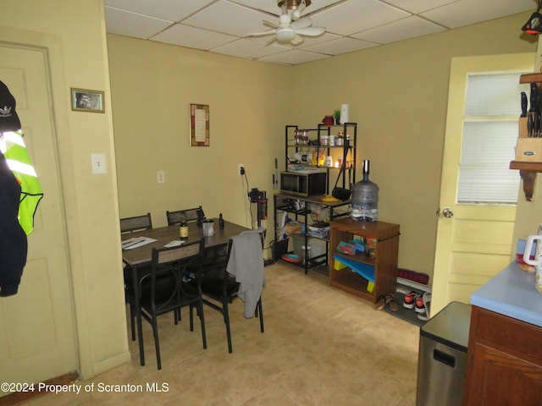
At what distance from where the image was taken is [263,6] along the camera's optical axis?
7.95 ft

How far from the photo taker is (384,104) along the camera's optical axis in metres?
3.54

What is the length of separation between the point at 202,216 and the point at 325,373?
5.87 ft

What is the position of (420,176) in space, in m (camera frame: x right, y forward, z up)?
(1.47, 3.35, 0.26)

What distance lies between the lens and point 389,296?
131 inches

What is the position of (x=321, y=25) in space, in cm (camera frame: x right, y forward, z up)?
(42, 286, 149)

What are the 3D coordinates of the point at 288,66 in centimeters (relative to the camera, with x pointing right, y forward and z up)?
(23, 441, 177)

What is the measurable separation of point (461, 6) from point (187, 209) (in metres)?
2.97

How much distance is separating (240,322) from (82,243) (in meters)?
1.48

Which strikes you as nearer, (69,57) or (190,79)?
(69,57)

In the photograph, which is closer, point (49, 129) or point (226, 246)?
point (49, 129)

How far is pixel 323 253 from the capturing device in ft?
14.1

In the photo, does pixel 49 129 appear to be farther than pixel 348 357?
No

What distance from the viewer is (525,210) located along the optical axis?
6.35 feet

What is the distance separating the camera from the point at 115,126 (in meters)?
3.15

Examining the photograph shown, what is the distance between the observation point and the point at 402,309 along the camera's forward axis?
3.20 meters

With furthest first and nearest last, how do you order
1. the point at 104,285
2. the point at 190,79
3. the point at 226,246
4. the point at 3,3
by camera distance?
the point at 190,79
the point at 226,246
the point at 104,285
the point at 3,3

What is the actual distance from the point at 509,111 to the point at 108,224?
282 cm

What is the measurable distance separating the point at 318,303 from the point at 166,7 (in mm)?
2823

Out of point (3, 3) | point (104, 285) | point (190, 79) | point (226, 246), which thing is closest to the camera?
point (3, 3)

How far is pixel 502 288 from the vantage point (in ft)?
5.08

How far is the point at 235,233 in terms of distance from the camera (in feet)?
9.60

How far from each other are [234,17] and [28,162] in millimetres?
1802
